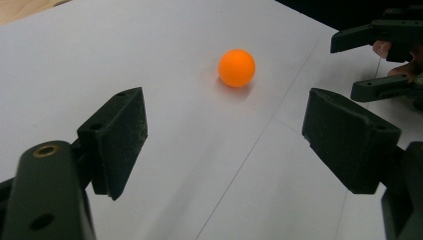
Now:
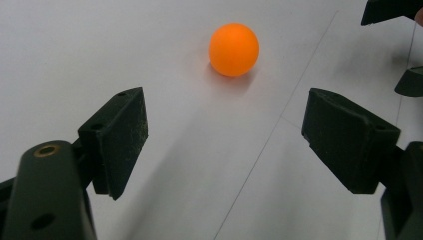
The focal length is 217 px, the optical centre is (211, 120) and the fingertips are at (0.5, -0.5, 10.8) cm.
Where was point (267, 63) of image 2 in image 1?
[263, 78]
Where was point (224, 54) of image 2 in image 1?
[229, 70]
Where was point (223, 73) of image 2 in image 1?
[229, 84]
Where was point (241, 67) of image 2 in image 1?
[242, 80]
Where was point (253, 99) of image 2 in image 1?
[251, 104]
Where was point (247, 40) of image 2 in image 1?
[247, 60]
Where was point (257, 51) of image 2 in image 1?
[254, 68]
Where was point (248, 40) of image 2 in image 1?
[248, 61]
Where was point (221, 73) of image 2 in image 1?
[227, 84]
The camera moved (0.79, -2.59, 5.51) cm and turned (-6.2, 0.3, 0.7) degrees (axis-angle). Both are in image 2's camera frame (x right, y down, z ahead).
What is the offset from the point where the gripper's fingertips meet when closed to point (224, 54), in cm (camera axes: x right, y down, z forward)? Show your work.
In image 1: (229, 70)
Lens distortion: small, but the shift is too small to rely on once the turn is undone
Estimated depth ≈ 15.7 cm
Right of the camera = (x - centre x) · depth / focal length = (224 - 211) · 15.7 / 217 = 0.9 cm
Down from the camera = (y - centre y) · depth / focal length = (54 - 120) · 15.7 / 217 = -4.8 cm
Offset = (right, down, depth) - fingertips = (0.9, -4.8, 15.7) - (0.5, -0.5, 10.8) = (0.4, -4.3, 4.9) cm
Is that point where the fingertips would close? no
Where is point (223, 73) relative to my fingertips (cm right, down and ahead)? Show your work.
In image 1: (229, 84)
Lens distortion: small
Corrected for the turn = (229, 84) rotated by (6.2, -0.3, -0.7) degrees = (228, 59)
Shift in y = 59 - 73 = -14 px
Pixels from centre = 59 - 120 = -61 px
Depth = (focal length · move down - pixels from centre · move ahead) / shift = (217 · (-2.59) - (-61) · 5.51) / (-14) = (-562.03 - (-336.11)) / (-14) = -225.92 / (-14) = 16.1 cm
Right of the camera = (x - centre x) · depth / focal length = (223 - 211) · 16.1 / 217 = 0.9 cm
Down from the camera = (y - centre y) · depth / focal length = (73 - 120) · 16.1 / 217 = -3.5 cm
Offset = (right, down, depth) - fingertips = (0.9, -3.5, 16.1) - (0.5, -0.5, 10.8) = (0.4, -3.0, 5.3) cm
Is that point where the fingertips would close? no
